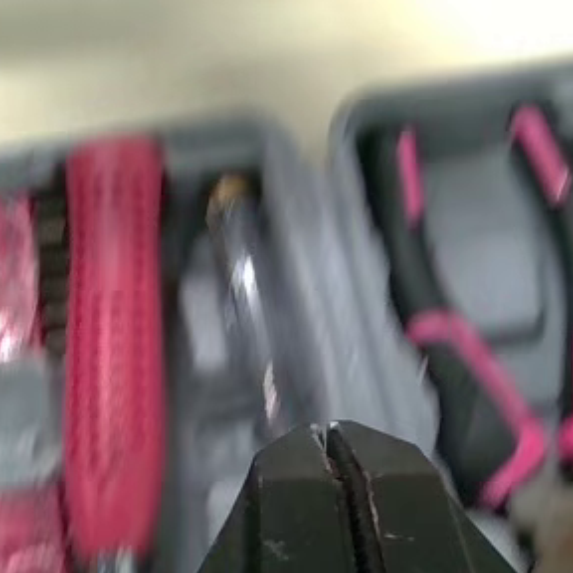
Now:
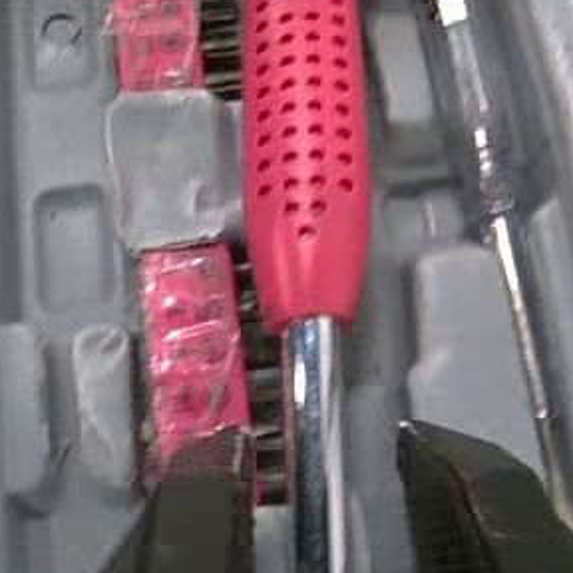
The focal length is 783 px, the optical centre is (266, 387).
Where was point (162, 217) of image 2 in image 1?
[3, 466]
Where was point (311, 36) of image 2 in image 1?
[116, 312]
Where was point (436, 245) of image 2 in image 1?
[231, 470]
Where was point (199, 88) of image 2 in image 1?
[36, 354]
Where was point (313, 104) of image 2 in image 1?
[115, 371]
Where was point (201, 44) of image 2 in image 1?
[41, 314]
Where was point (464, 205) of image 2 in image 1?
[258, 433]
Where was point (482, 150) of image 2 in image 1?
[268, 389]
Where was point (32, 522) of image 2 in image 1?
out of view
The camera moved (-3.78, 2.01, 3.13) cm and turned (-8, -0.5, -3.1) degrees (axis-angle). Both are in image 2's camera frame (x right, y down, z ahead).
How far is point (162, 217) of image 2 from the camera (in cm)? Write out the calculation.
Match in image 1: (3, 466)
Lens distortion: small
With the camera's turn undone = (3, 466) rotated by (8, 0.5, 3.1) degrees = (10, 342)
Disparity in x = 10 - 162 = -152 px
Pixels from centre = 10 - 266 = -256 px
Depth = (focal length * move right - pixels from centre * move ahead) / disparity = (783 * (-3.78) - (-256) * 3.13) / (-152) = (-2959.74 - (-801.28)) / (-152) = -2158.46 / (-152) = 14.2 cm
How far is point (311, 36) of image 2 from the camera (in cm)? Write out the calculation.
Match in image 1: (116, 312)
Lens distortion: small
With the camera's turn undone = (116, 312) rotated by (8, 0.5, 3.1) degrees = (127, 192)
Disparity in x = 127 - 311 = -184 px
Pixels from centre = 127 - 266 = -139 px
Depth = (focal length * move right - pixels from centre * move ahead) / disparity = (783 * (-3.78) - (-139) * 3.13) / (-184) = (-2959.74 - (-435.07)) / (-184) = -2524.67 / (-184) = 13.7 cm
